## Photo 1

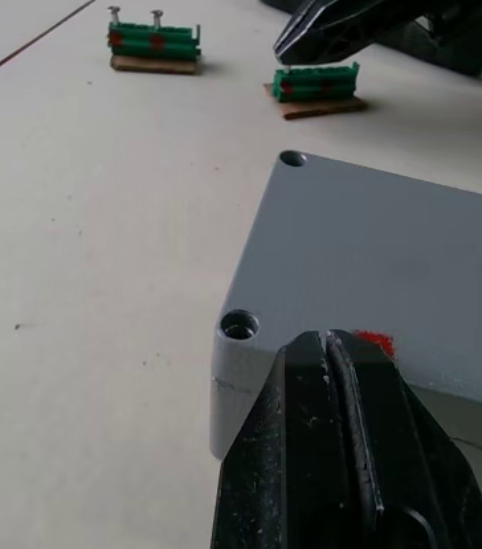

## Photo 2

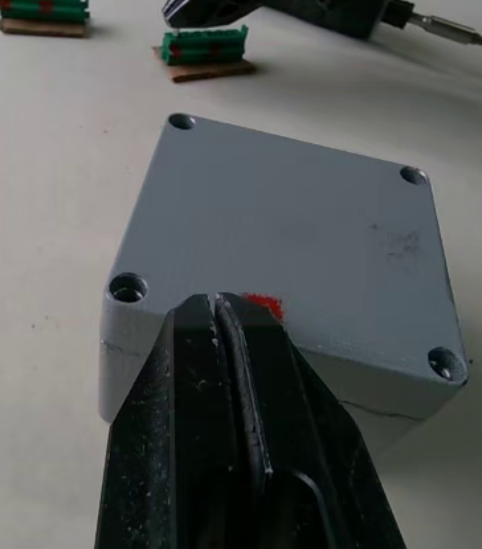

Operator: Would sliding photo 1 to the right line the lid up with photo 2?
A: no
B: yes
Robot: A
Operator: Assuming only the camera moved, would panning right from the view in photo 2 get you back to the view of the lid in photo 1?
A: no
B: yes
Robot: A
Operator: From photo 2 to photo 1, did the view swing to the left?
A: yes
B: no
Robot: A
